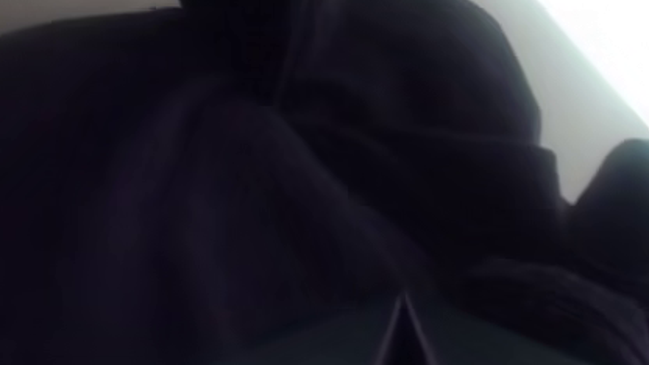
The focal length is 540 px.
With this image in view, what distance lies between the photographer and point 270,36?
0.148 m

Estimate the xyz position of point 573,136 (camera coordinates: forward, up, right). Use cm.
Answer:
(27.7, 2.6, 13.9)

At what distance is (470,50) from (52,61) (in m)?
0.140

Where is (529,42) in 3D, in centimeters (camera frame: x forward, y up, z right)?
(33.0, 9.4, 13.5)

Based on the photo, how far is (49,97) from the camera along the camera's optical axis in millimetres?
124

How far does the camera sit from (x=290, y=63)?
157 mm

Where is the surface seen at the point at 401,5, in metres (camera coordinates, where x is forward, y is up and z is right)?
(0.201, 0.070, 0.029)

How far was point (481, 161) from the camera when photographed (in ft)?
0.497

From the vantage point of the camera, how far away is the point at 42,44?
12.7 centimetres

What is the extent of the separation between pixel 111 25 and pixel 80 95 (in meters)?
0.023

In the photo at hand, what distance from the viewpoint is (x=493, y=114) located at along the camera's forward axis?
0.567 ft

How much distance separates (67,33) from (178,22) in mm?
33

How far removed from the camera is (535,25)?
0.354 meters

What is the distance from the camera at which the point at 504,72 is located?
0.601ft

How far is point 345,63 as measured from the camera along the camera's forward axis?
7.30 inches
